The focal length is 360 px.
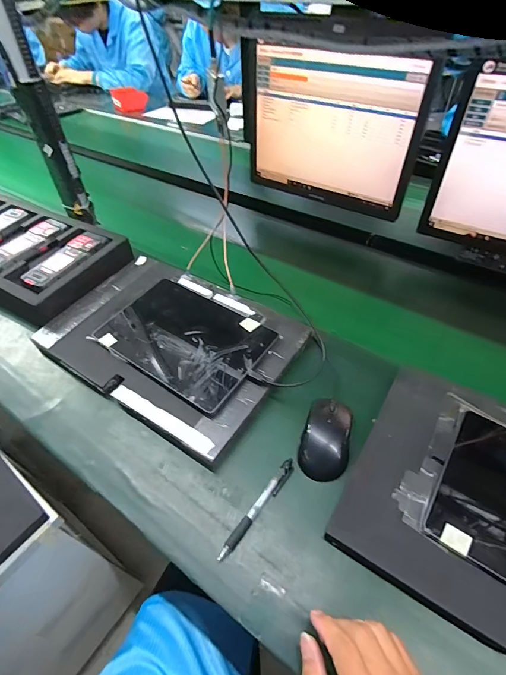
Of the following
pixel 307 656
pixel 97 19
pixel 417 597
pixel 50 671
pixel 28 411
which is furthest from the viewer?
pixel 97 19

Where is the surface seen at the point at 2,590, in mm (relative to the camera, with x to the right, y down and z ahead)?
(-349, 353, 496)

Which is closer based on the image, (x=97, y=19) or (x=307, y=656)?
(x=307, y=656)

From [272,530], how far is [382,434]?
0.179 meters

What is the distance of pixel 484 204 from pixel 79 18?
70.71 inches

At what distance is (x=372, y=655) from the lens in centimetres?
28.6

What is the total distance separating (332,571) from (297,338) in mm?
302

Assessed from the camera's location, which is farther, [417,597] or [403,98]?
[403,98]

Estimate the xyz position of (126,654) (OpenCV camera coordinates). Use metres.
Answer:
(-0.173, 0.433, 0.487)

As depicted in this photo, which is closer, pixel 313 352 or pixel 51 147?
pixel 313 352

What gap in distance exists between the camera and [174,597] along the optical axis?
0.548 meters

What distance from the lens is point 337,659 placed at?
0.287 meters

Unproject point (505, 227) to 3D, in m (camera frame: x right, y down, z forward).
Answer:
(0.465, -0.202, 0.655)

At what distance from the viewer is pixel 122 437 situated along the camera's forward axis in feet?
1.591

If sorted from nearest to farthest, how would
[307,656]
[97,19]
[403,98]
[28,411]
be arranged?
[307,656]
[28,411]
[403,98]
[97,19]

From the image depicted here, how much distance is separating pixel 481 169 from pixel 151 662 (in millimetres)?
918

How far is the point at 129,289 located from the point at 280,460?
1.324 feet

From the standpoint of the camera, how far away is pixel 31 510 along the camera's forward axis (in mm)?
525

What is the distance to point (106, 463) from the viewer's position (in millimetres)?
462

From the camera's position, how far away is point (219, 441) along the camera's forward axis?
452 mm

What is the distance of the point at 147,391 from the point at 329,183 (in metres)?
0.575

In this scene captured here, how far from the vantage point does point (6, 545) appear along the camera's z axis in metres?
0.493

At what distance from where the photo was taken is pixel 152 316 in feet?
1.895
